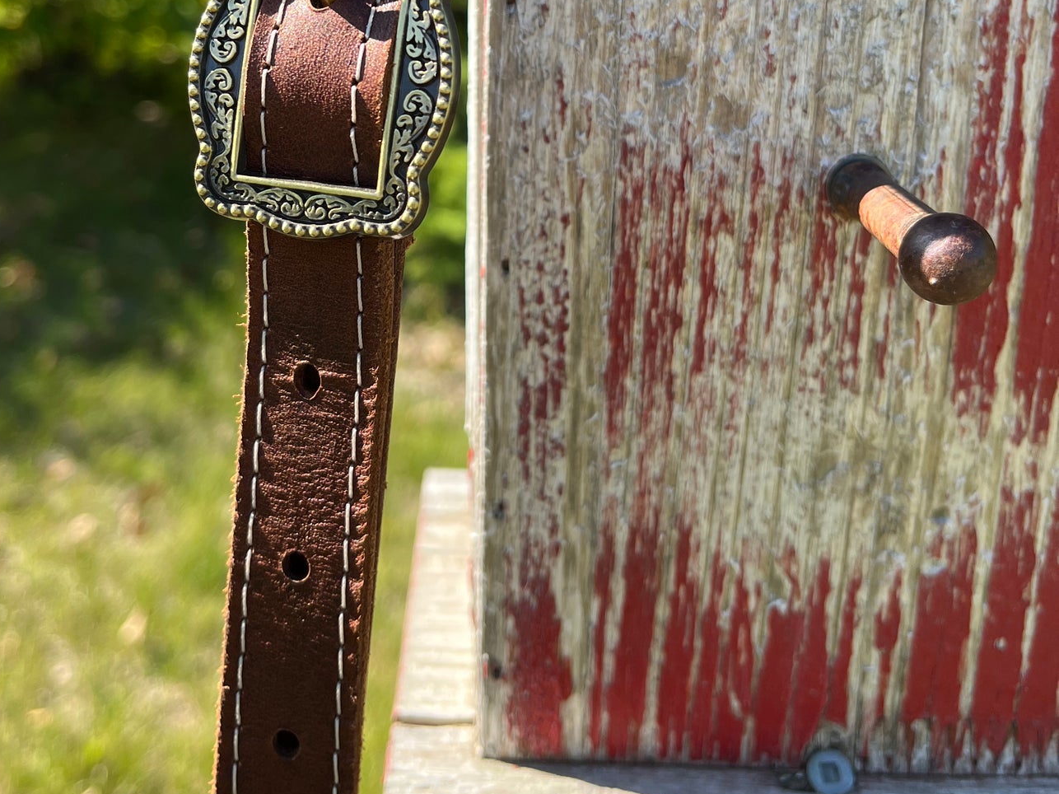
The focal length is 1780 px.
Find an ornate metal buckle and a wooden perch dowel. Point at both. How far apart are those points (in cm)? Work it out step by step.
Ornate metal buckle: pixel (404, 103), depth: about 26.6 cm
Wooden perch dowel: pixel (915, 232), depth: about 26.5 cm
Gap in the image plane: about 7.8 cm
Depth gap = 26.6 - 26.5 = 0.1 cm
Straight-line distance = sqrt(gap in the image plane^2 + depth gap^2) = sqrt(7.8^2 + 0.1^2) = 7.8 cm
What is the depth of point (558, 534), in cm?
33.4
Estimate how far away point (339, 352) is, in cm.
27.9
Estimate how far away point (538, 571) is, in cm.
33.6
